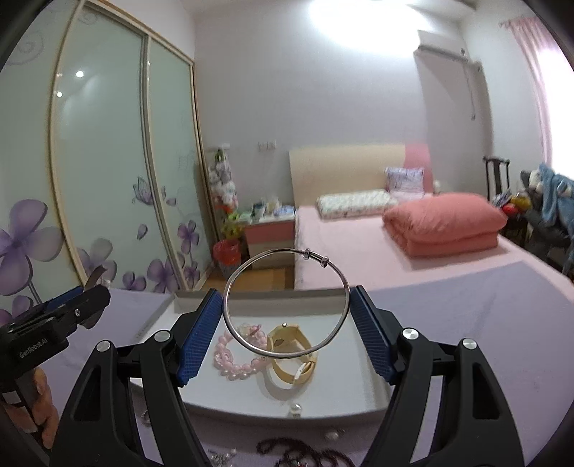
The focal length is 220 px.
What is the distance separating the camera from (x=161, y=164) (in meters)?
1.402

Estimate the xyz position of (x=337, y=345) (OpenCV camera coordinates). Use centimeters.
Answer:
(6.4, 14.1, 24.8)

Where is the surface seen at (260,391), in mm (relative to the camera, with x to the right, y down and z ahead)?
(-29, 172, 194)

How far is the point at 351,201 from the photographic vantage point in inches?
70.53

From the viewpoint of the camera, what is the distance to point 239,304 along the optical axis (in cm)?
34.5

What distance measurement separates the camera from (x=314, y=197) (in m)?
2.086

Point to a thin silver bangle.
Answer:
(287, 301)

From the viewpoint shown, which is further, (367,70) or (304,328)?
(367,70)

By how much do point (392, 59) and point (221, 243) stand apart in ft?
8.736

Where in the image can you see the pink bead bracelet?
(233, 355)

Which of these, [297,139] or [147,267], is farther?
[297,139]

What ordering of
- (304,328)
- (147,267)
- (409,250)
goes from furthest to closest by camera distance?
1. (147,267)
2. (409,250)
3. (304,328)

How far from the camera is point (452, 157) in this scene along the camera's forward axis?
1.886 meters

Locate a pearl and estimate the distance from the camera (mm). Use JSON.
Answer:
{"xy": [295, 408], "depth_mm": 163}

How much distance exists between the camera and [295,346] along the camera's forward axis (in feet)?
0.777

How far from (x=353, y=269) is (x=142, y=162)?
4.759 ft

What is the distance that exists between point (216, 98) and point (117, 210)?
1572 millimetres

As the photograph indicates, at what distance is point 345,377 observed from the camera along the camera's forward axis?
0.651 ft

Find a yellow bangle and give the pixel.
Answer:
(288,336)

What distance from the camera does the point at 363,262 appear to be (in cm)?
105.6

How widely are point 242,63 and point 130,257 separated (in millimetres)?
2068
